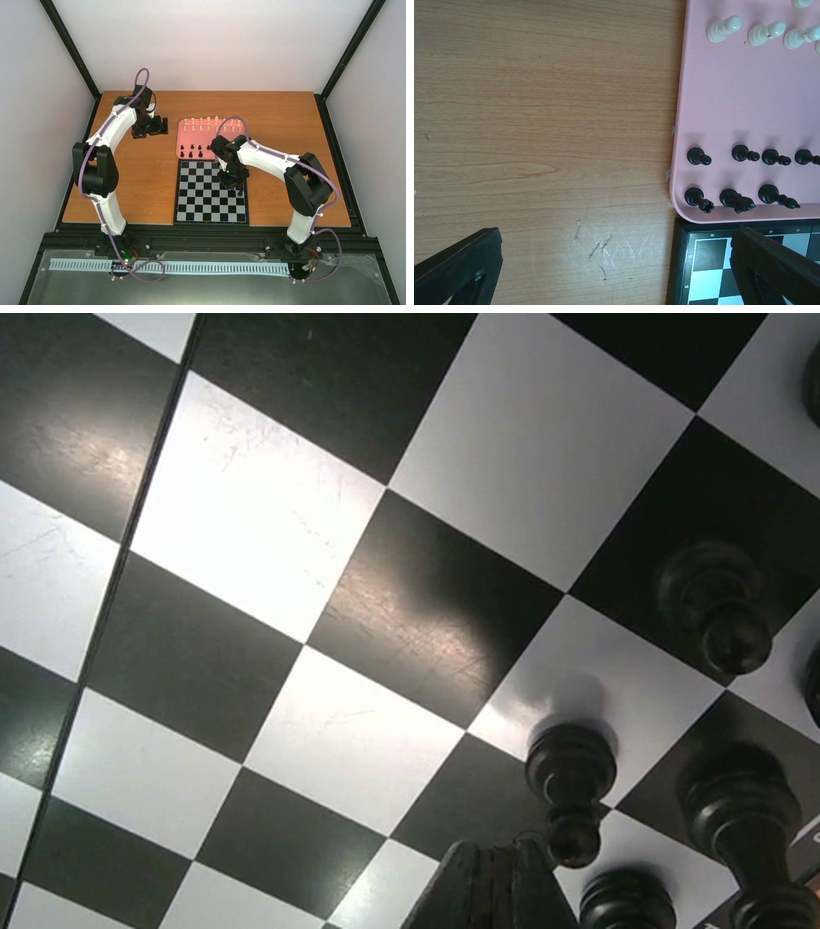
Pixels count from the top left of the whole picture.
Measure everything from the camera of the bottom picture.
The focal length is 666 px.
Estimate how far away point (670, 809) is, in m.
0.123
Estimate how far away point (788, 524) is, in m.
0.096
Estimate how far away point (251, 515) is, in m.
0.102
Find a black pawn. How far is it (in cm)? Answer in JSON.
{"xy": [572, 785], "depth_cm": 11.0}
